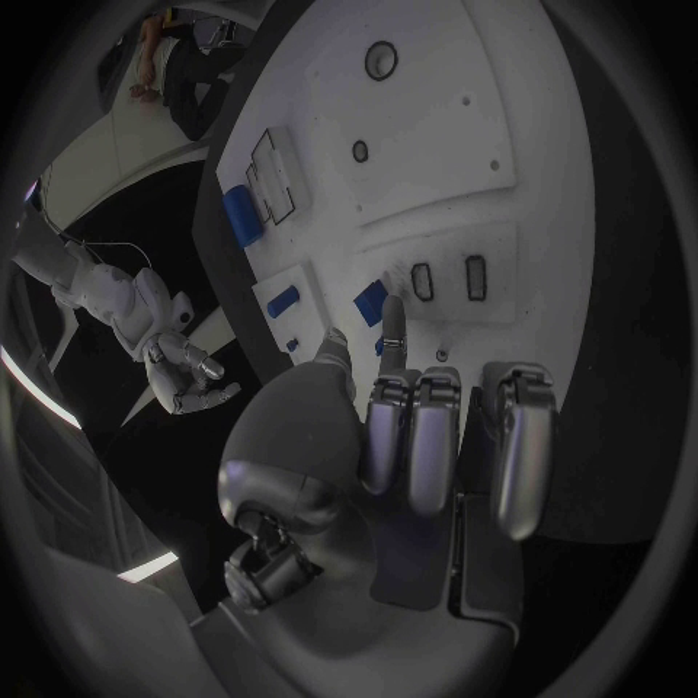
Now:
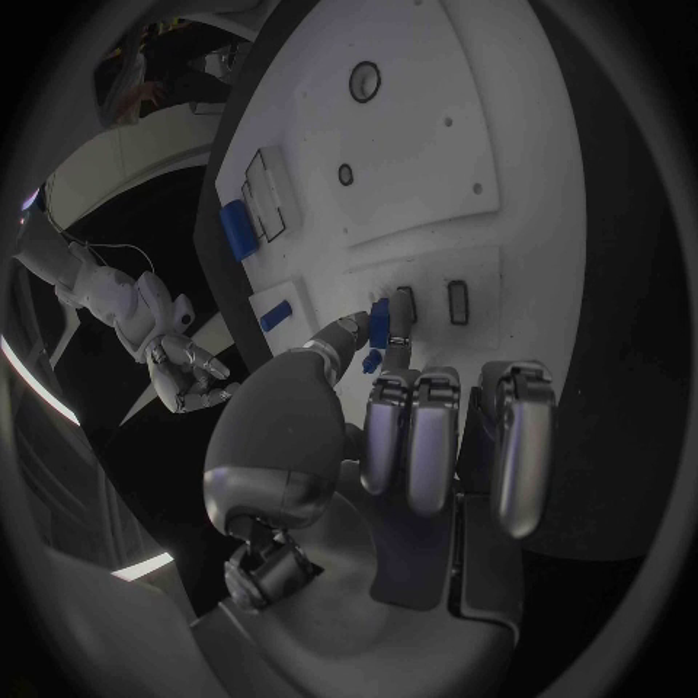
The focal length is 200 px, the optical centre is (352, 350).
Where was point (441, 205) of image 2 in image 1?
[459, 181]
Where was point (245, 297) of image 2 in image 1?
[248, 286]
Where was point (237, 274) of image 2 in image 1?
[240, 263]
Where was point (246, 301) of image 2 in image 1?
[249, 290]
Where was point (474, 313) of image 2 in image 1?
[492, 288]
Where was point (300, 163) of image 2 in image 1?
[309, 143]
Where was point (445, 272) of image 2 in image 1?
[463, 247]
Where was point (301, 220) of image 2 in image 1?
[310, 201]
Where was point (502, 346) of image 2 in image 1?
[518, 322]
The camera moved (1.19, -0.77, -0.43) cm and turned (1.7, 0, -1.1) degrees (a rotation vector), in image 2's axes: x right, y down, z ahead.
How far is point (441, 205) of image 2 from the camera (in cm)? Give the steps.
Match in image 1: (459, 181)
Lens distortion: too large to triangulate
Depth ≈ 9.1 cm
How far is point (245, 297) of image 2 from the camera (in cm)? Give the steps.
Match in image 1: (248, 286)
Lens distortion: too large to triangulate
Depth ≈ 37.3 cm
